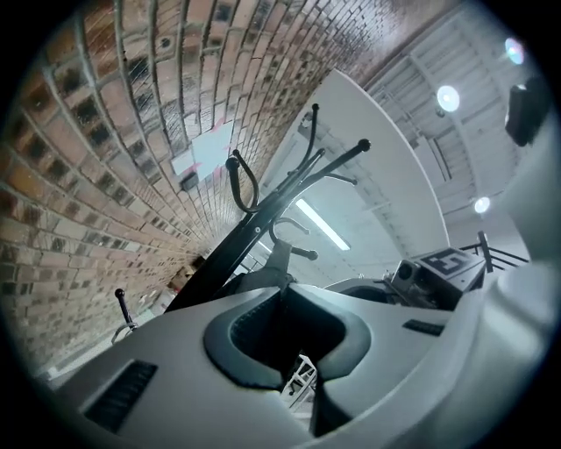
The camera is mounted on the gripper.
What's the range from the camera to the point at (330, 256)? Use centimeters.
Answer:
331.0 centimeters
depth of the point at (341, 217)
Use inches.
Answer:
84.2 inches
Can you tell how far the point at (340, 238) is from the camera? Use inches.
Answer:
73.8 inches
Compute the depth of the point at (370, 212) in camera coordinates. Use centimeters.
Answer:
168.6 centimeters
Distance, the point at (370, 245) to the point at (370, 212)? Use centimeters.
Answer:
85.0 centimeters
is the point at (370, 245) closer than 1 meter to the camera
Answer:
No
